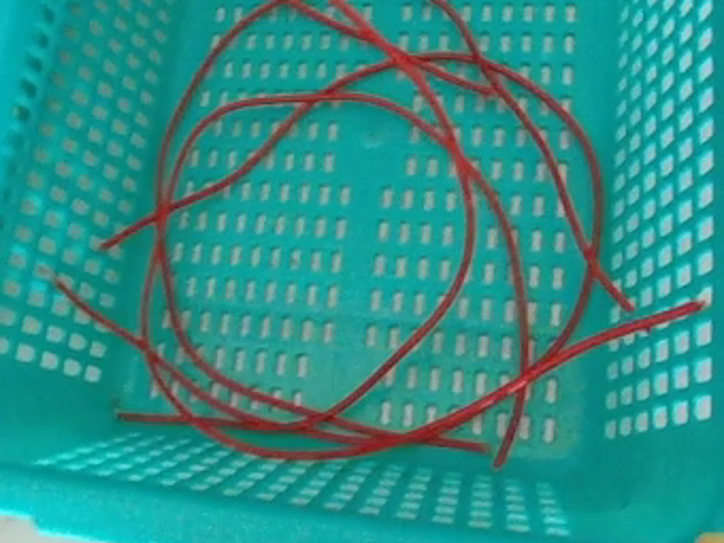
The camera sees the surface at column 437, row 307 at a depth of 34.4 centimeters.
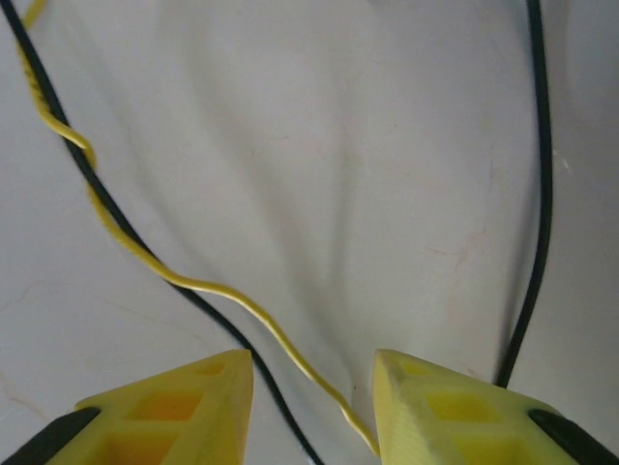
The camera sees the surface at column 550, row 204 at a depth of 11.3 centimeters.
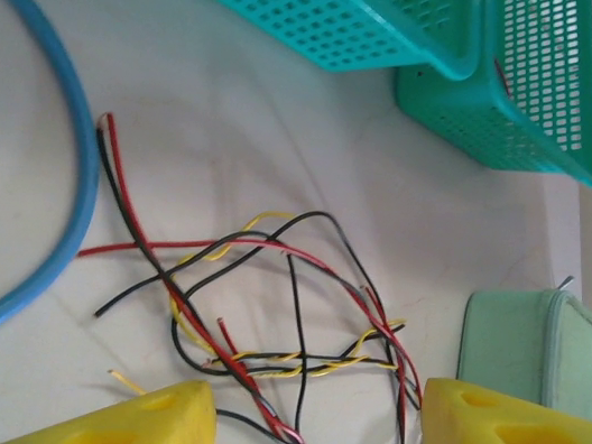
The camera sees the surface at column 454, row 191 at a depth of 45.5 centimeters.
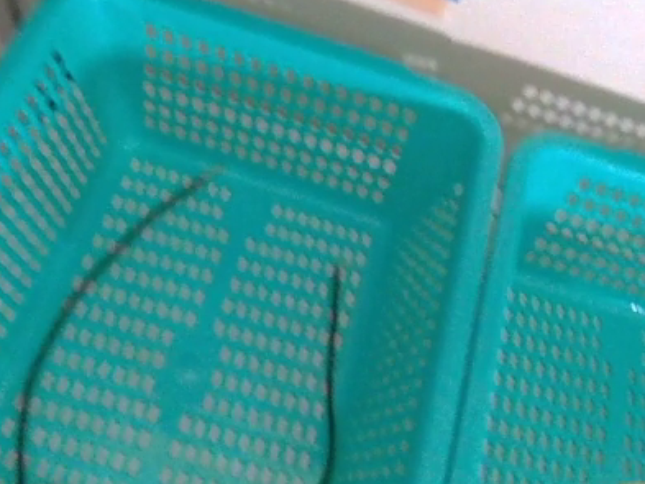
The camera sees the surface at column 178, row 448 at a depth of 35.6 centimeters.
